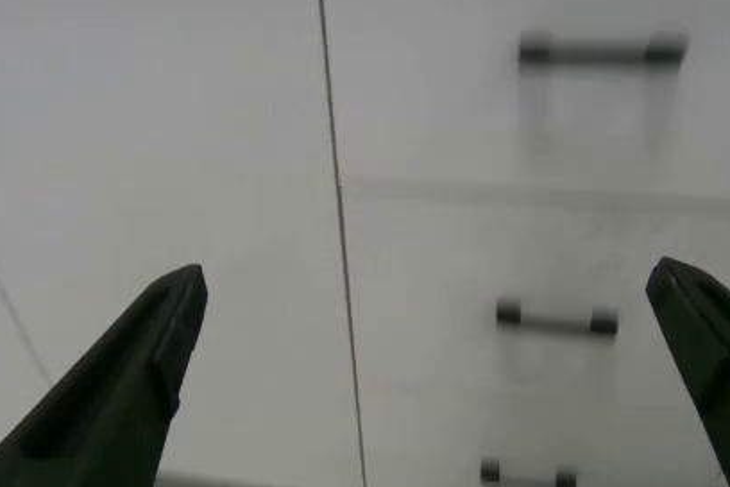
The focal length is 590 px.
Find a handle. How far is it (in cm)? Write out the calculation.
Position in the image: (600, 326)
Edge pixels: (497, 313), (618, 325)
Size in pixels = √((618 − 497)² + (325 − 313)²) = 122 px
True size ≈ 9.9 cm
Distance from the camera = focal length × true size ÷ size in pixels = 590 × 9.9 ÷ 122 = 47.9 cm
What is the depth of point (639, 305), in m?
0.474
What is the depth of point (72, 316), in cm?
62.0
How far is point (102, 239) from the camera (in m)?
0.548
